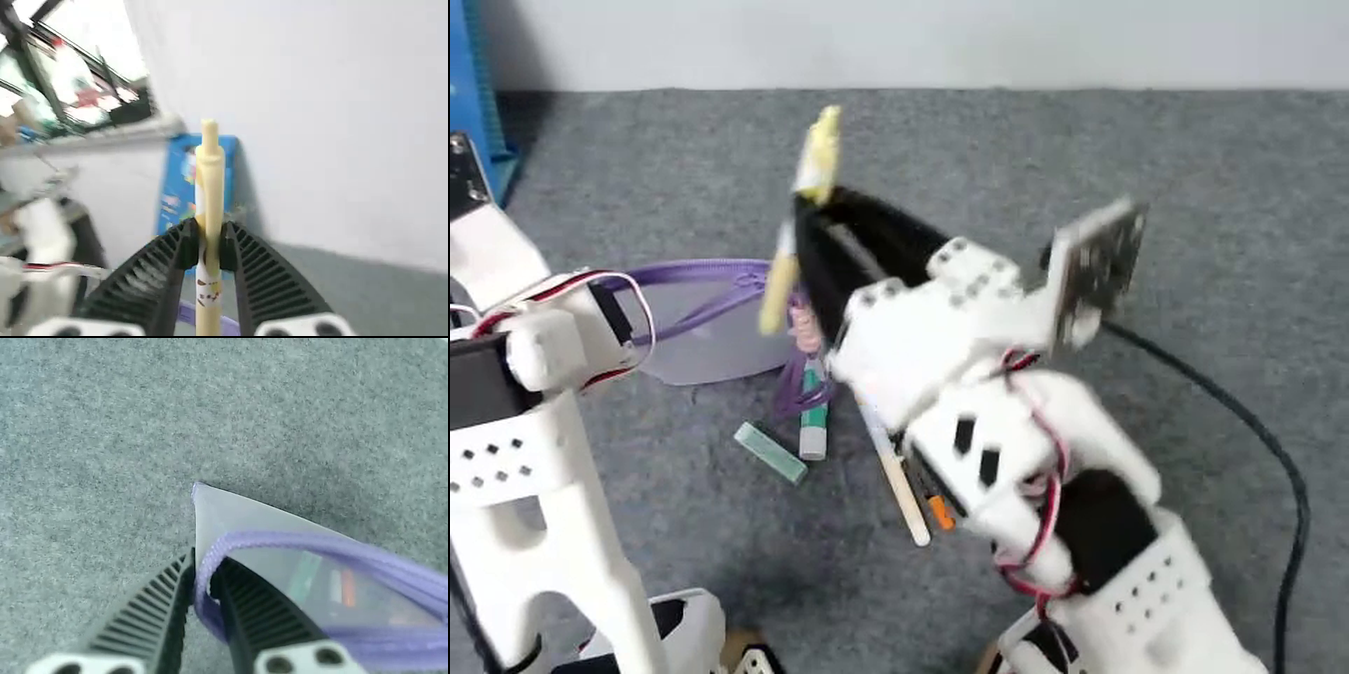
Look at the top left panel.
> the spot at pixel column 271, row 119 further from lens than the spot at pixel column 125, row 237
(Y/N)
N
> the spot at pixel column 263, row 220 further from lens than the spot at pixel column 90, row 166
(Y/N)
N
> the spot at pixel column 56, row 307 further from lens than the spot at pixel column 10, row 159
(Y/N)
N
> What's the depth of the spot at pixel column 281, row 215 in this frame? Use cm.
roughly 60.2 cm
> distance from the spot at pixel column 281, row 215 to the spot at pixel column 56, row 307? Use cm.
roughly 47.5 cm
> What is the true 3D distance from the spot at pixel column 125, row 237 to the spot at pixel column 263, row 220? Use cm.
roughly 66.9 cm
> What's the as-the-crow-flies distance from the spot at pixel column 271, row 119 to the spot at pixel column 90, row 166? Use cm.
roughly 77.3 cm
